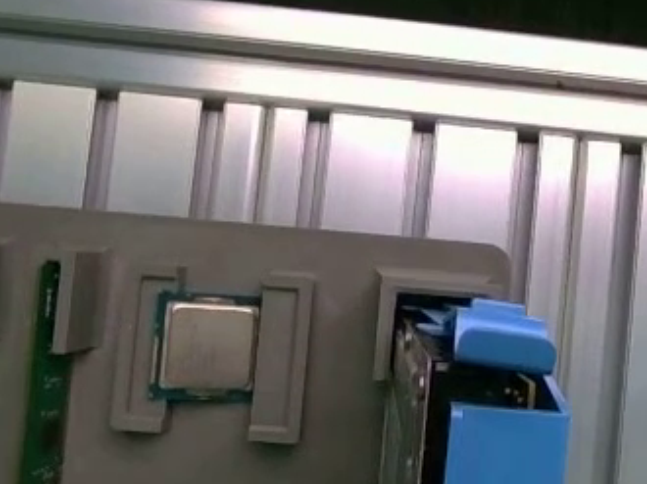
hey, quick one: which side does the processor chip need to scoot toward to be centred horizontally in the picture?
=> right
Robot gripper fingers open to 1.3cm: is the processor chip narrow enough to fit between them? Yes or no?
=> no
